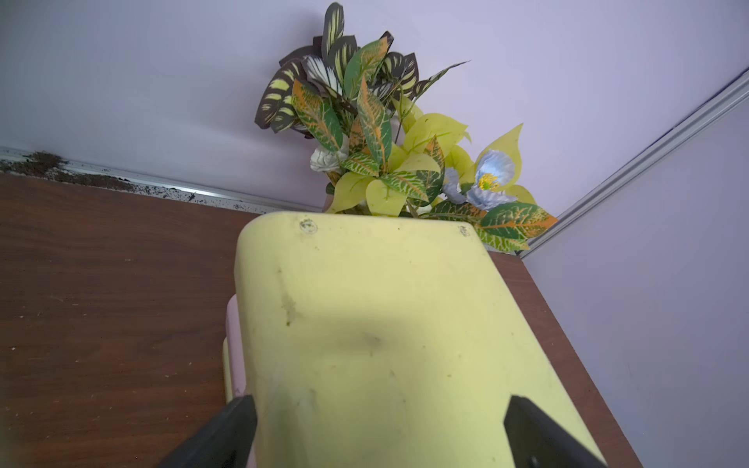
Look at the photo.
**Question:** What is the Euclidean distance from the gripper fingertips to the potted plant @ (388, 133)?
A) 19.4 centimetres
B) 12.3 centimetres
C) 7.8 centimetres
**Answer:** A)

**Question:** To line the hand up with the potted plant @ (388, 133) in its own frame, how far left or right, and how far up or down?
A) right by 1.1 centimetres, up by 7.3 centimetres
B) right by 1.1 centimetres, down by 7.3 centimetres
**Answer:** A)

